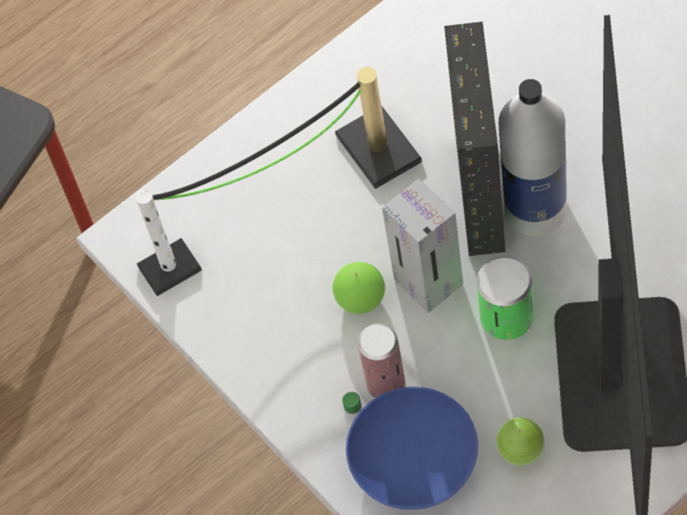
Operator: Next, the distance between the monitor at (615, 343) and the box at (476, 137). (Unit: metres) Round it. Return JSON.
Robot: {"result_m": 0.3}
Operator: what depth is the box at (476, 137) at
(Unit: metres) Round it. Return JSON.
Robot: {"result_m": 2.8}
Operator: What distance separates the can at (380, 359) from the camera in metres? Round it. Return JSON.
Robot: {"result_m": 2.8}
